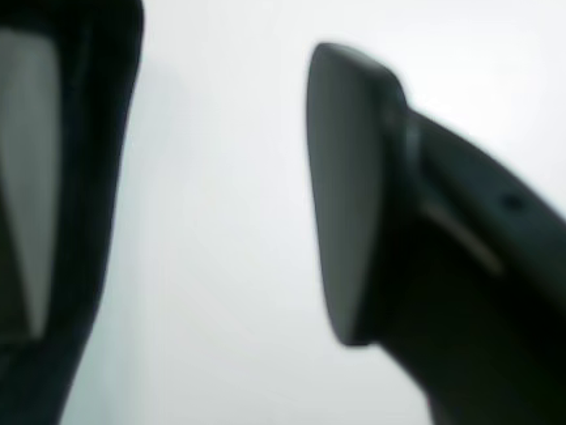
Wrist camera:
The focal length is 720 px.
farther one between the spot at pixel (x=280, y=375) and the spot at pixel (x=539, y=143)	The spot at pixel (x=539, y=143).
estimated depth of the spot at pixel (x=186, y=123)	0.200 meters.
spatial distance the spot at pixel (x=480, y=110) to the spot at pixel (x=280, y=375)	0.106 meters.
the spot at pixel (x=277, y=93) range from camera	0.211 meters.
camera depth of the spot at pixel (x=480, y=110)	0.238 meters.
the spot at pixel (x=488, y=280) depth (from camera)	0.075 meters.
